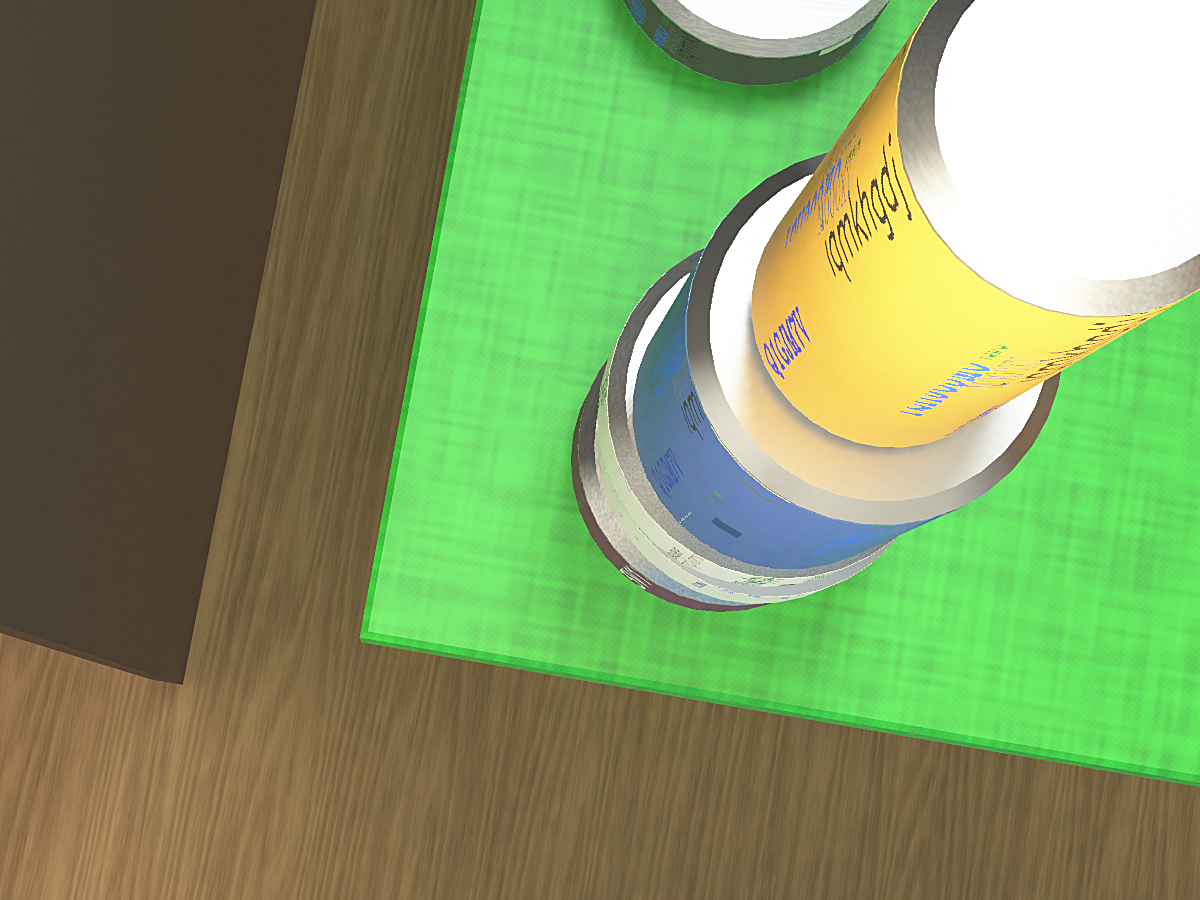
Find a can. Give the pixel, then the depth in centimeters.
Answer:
(988, 215), 29.0 centimeters

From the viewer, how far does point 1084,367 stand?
65.1 centimetres

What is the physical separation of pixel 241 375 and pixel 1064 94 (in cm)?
111.0

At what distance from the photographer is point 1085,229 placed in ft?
0.955

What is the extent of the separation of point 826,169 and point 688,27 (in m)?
0.281

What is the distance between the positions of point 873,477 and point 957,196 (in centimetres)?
13.6

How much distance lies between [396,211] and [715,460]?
0.984 m

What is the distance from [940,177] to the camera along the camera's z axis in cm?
29.1

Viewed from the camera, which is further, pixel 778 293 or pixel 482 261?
pixel 482 261

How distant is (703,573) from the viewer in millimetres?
557

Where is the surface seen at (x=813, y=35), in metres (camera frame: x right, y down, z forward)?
(0.060, -0.116, 0.622)

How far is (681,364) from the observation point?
43.5cm

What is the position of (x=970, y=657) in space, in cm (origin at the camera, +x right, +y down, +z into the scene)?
(10.6, 5.9, 63.6)

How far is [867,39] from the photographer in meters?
0.659

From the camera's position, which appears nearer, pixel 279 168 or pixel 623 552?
pixel 623 552

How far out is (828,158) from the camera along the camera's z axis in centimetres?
35.5

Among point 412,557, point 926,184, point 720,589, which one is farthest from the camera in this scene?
point 412,557

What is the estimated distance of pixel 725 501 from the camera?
46.2 cm
